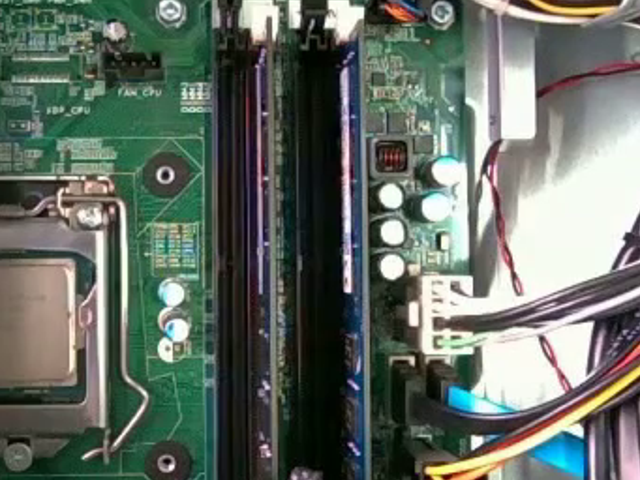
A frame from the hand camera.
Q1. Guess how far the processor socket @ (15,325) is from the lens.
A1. 0.181 meters

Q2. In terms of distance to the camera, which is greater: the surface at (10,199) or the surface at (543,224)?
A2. The surface at (543,224)

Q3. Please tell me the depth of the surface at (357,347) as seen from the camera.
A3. 0.175 meters

